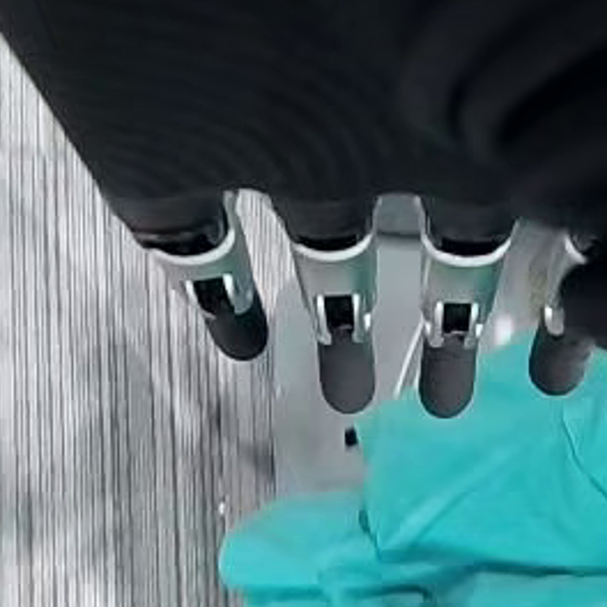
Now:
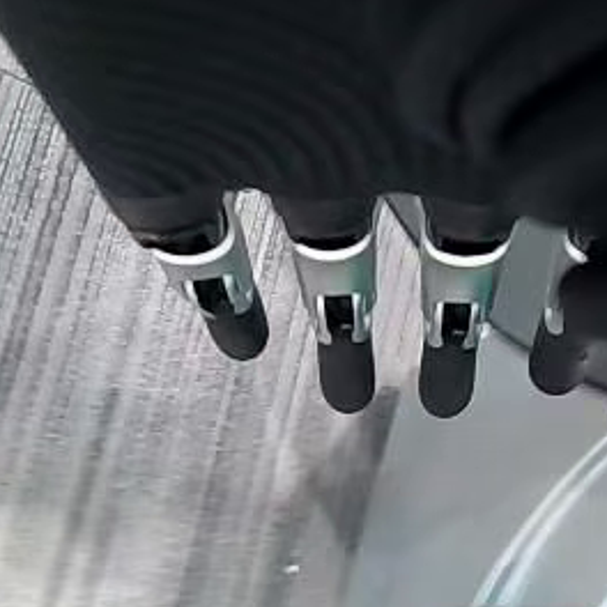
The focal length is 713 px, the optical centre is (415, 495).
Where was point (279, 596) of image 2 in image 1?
[214, 535]
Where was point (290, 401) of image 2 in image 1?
[171, 350]
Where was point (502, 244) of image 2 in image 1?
on the gripper
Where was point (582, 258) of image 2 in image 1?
on the gripper
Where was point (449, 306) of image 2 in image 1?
on the gripper
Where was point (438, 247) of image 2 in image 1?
on the gripper
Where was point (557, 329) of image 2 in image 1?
on the gripper
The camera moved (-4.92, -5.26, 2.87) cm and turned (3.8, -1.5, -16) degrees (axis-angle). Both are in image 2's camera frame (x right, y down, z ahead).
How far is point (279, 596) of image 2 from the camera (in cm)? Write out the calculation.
In image 1: (214, 535)
Lens distortion: small
Corrected for the turn = (214, 535) rotated by (-3.8, 1.5, 16) degrees = (223, 527)
Parallax in y = 527 - 596 = -69 px
Pixels from centre = 527 - 495 = 32 px
Depth = (focal length * move down - pixels from centre * move ahead) / parallax = (713 * (-5.26) - 32 * 2.87) / (-69) = (-3750.38 - 91.84) / (-69) = -3842.22 / (-69) = 55.7 cm
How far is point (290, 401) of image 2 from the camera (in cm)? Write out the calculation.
In image 1: (171, 350)
Lens distortion: small
Corrected for the turn = (171, 350) rotated by (-3.8, 1.5, 16) degrees = (236, 342)
Parallax in y = 342 - 401 = -59 px
Pixels from centre = 342 - 495 = -153 px
Depth = (focal length * move down - pixels from centre * move ahead) / parallax = (713 * (-5.26) - (-153) * 2.87) / (-59) = (-3750.38 - (-439.11)) / (-59) = -3311.27 / (-59) = 56.1 cm
